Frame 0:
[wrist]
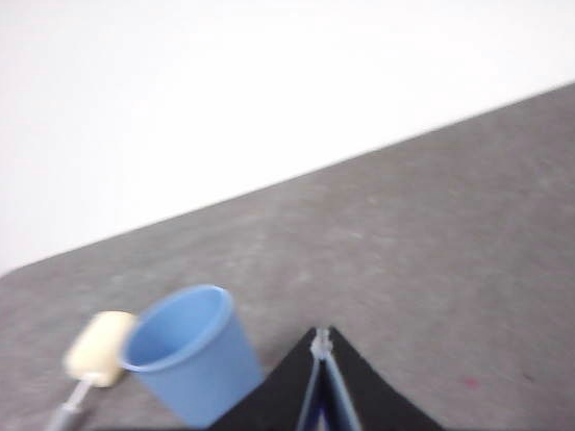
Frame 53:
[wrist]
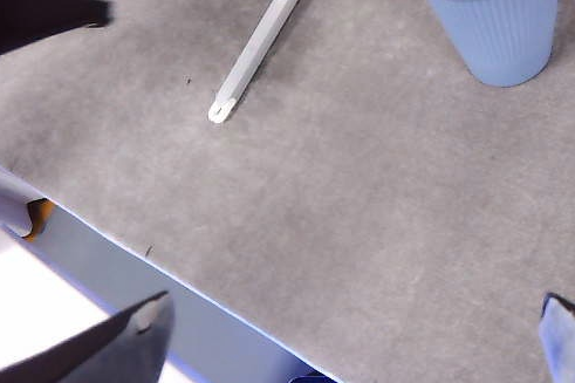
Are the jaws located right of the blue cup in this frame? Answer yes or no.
no

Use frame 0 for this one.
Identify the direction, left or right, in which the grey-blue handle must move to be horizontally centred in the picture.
right

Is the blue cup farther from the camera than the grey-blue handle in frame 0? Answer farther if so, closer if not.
closer

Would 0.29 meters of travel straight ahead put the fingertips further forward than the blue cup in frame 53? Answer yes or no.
yes

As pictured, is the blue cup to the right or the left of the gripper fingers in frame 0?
left

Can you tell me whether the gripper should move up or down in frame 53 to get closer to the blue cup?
up

